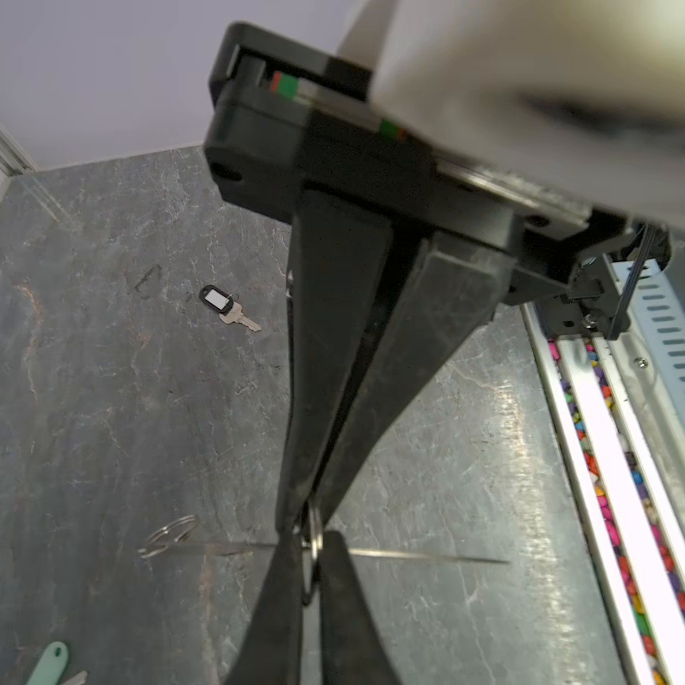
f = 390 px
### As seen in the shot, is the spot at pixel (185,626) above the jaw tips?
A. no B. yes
A

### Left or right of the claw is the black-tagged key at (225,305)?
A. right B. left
B

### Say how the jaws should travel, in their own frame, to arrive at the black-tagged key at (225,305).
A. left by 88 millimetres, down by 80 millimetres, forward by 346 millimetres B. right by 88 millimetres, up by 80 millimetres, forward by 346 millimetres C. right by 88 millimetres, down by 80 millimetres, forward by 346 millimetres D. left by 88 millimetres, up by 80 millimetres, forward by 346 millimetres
A

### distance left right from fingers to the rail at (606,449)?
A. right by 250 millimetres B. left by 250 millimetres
A

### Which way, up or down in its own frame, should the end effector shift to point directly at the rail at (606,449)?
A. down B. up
A

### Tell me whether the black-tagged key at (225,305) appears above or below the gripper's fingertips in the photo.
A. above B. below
A

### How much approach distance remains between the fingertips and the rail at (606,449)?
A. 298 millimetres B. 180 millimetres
B

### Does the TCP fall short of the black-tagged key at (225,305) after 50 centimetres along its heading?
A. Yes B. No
B

